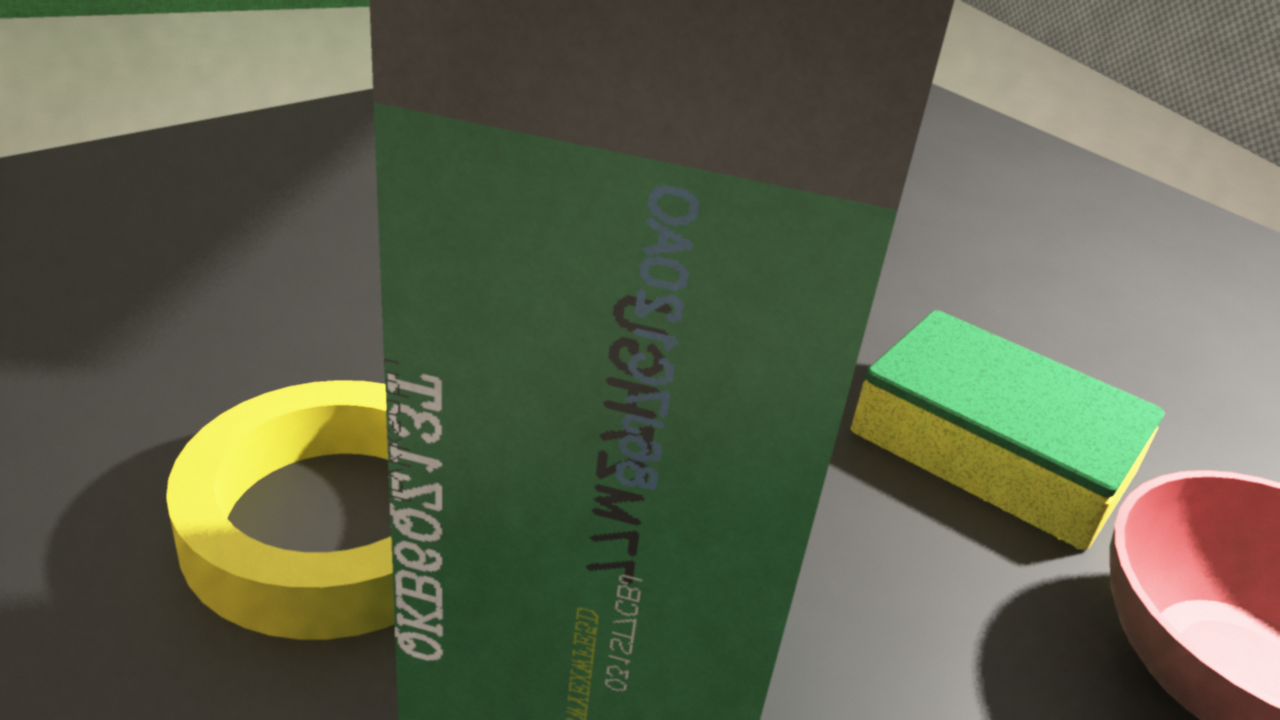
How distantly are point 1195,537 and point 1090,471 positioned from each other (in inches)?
1.73

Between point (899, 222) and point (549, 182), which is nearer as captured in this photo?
point (549, 182)

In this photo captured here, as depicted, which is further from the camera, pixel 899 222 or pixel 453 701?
pixel 899 222

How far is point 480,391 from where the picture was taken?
0.129 meters

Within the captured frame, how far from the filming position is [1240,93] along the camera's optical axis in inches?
128.12

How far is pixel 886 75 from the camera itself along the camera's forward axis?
3.80 inches

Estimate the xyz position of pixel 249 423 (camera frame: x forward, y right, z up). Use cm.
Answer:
(38.8, -14.0, -2.3)

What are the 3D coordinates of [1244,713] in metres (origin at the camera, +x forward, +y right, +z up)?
(0.313, 0.175, -0.103)

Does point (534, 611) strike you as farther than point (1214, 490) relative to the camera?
No

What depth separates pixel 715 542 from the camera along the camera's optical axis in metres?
0.132

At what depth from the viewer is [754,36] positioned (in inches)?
3.84

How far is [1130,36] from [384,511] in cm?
379.0

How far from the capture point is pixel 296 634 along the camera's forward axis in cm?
34.1

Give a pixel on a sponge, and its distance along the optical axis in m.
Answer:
(1007, 425), 0.418 m

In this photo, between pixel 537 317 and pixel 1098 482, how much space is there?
333mm

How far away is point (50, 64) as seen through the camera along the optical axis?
2.863m

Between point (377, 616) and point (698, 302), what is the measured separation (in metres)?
0.263

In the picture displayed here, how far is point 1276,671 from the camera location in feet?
1.211
